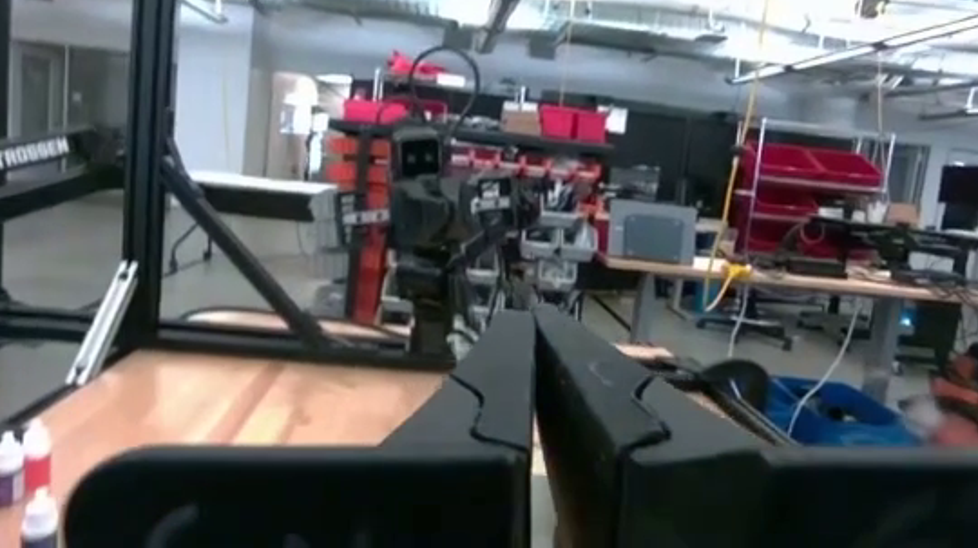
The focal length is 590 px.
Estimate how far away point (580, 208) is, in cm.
234.9
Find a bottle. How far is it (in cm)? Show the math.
Location: (6, 472)
Edges: (7, 433), (7, 505)
Apparent size = 505 − 433 = 72 px
True size ≈ 5.0 cm
Distance from the camera = focal length × true size / apparent size = 590 × 5.0 / 72 = 41.0 cm
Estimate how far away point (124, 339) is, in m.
0.69
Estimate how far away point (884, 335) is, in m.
2.77
